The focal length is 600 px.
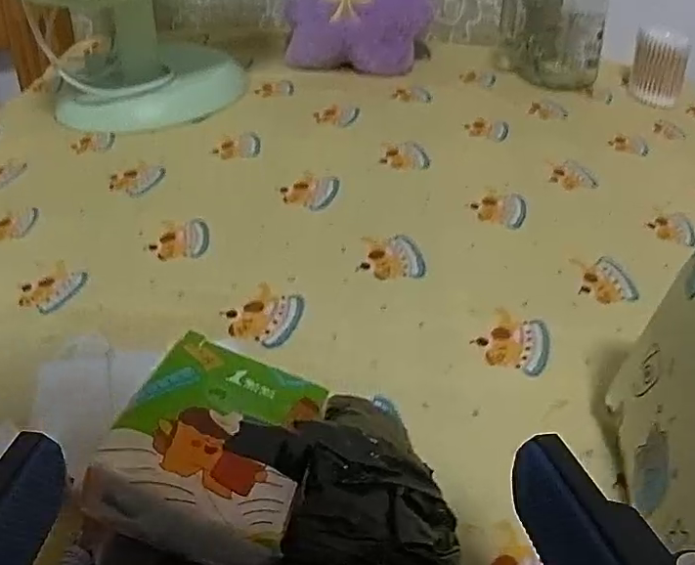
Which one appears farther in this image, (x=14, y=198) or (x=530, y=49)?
(x=530, y=49)

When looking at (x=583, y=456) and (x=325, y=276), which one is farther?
(x=325, y=276)

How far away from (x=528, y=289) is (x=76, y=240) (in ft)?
0.83

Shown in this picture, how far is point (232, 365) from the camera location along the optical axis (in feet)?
0.63

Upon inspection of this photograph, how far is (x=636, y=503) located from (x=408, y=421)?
0.317ft

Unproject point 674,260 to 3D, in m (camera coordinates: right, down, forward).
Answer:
(0.197, -0.012, 0.323)

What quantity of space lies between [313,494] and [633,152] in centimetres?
39.5

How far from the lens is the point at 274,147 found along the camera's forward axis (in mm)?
416

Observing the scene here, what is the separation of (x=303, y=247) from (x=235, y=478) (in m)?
0.19

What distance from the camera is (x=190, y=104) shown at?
0.46 metres

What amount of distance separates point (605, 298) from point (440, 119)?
0.718 ft

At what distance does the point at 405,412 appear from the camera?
241 mm

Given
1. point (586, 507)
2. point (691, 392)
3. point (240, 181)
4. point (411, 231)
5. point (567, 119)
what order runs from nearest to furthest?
1. point (586, 507)
2. point (691, 392)
3. point (411, 231)
4. point (240, 181)
5. point (567, 119)

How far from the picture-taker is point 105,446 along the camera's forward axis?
0.15 meters

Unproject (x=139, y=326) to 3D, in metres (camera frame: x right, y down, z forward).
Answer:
(-0.098, 0.021, 0.273)

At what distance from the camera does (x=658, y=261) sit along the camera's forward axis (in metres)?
0.32

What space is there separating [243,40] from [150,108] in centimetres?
19.0

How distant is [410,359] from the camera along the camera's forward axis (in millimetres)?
263

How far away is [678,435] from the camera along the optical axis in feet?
0.54

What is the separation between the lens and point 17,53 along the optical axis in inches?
23.64

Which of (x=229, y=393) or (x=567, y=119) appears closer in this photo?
(x=229, y=393)

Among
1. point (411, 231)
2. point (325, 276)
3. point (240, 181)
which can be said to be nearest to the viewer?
point (325, 276)

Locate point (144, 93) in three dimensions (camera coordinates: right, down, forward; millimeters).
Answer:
(-161, -153, 449)
